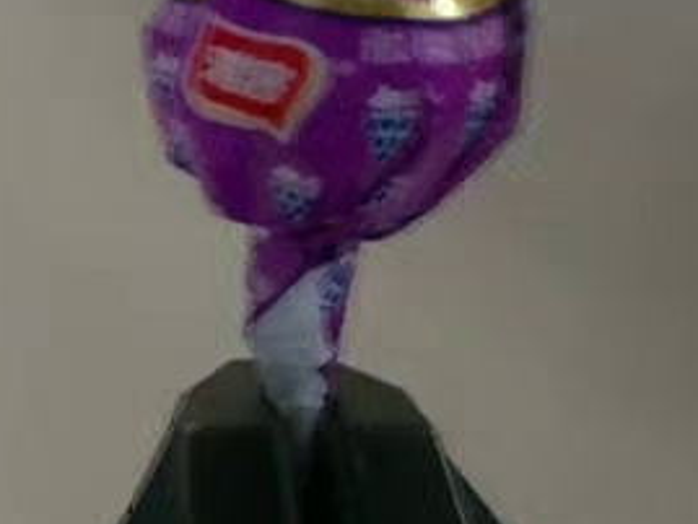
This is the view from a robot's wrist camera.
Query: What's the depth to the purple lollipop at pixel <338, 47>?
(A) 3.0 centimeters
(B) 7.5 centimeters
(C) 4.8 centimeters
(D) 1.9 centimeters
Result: B
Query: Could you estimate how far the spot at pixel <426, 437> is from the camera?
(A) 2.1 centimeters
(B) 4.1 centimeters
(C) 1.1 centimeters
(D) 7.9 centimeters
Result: D
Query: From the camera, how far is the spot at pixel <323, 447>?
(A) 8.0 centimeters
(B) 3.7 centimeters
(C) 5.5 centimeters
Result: A
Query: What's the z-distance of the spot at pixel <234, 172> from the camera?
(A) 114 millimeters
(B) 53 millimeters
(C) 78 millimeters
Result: C
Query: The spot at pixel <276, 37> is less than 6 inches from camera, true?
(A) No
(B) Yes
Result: B
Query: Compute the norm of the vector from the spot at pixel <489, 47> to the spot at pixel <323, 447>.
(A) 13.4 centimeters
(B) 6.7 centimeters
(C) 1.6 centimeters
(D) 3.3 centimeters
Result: D
